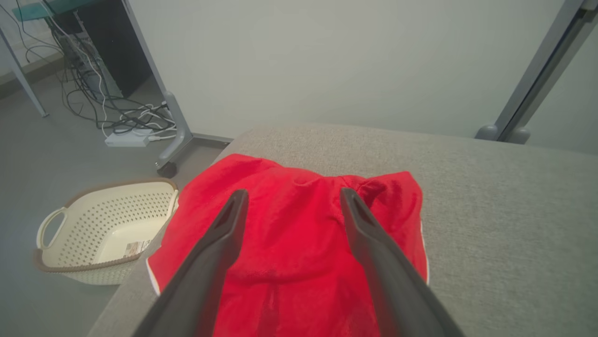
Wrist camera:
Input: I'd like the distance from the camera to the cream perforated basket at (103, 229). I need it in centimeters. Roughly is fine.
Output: ~63 cm
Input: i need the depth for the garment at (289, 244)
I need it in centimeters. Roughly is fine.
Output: ~16 cm
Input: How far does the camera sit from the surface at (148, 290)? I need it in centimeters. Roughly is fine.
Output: ~20 cm
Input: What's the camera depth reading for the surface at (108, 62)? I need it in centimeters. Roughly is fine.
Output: ~104 cm
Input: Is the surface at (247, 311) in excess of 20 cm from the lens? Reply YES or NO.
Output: NO
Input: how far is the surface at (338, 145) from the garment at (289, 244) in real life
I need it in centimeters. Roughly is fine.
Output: ~19 cm
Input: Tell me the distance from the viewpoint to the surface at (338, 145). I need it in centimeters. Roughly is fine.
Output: ~32 cm
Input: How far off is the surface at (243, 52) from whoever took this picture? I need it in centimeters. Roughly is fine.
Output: ~57 cm
